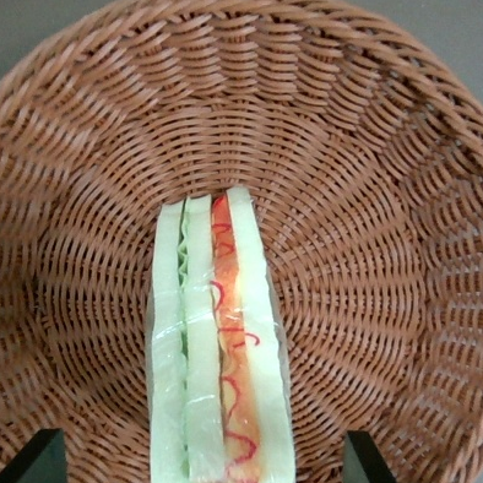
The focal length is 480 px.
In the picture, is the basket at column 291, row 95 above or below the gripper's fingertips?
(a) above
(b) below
(a) above

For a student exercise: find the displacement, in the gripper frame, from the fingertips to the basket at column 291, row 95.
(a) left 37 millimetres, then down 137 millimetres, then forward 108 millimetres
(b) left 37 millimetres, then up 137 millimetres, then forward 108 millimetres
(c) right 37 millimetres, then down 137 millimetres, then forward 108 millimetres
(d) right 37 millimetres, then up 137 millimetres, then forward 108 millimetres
(d) right 37 millimetres, then up 137 millimetres, then forward 108 millimetres

